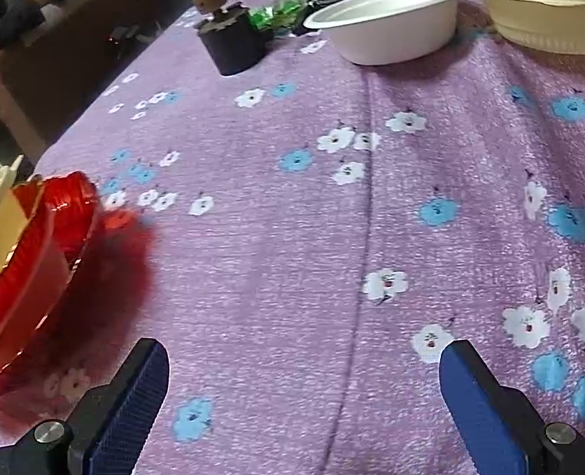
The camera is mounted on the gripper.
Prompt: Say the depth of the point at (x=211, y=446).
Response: 6.9 in

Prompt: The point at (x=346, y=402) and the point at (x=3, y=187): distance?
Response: 8.8 in

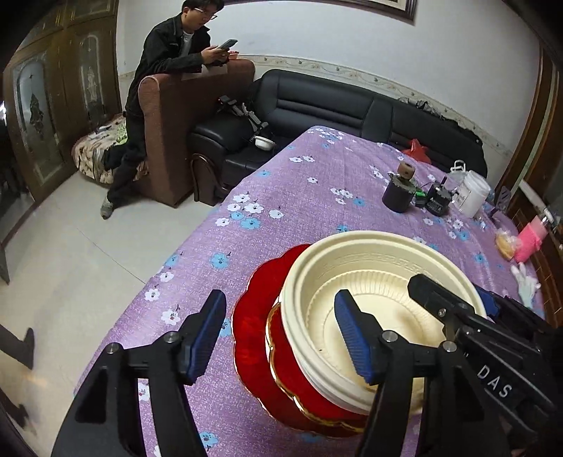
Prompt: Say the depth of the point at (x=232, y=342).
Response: 7.7 in

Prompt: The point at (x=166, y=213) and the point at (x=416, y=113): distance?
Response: 73.6 in

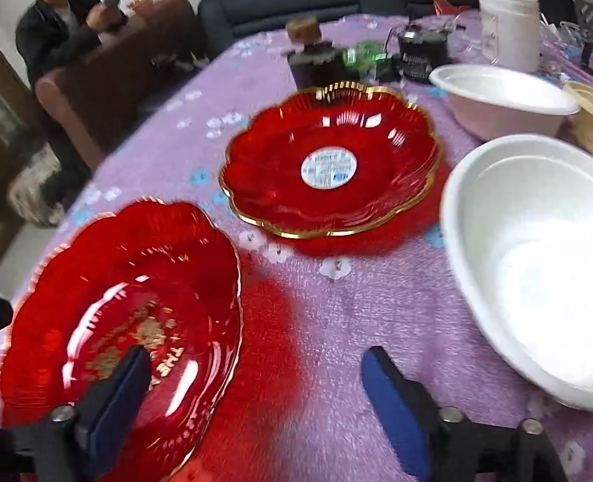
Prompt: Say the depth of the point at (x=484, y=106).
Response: 7.0 in

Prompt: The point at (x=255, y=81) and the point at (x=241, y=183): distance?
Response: 9.6 in

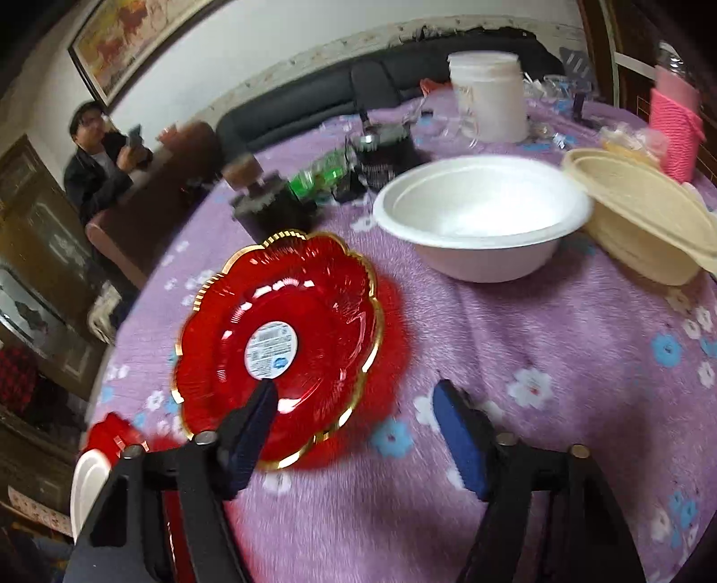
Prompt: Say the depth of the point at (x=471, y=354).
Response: 5.4 in

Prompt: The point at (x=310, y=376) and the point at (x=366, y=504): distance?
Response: 3.3 in

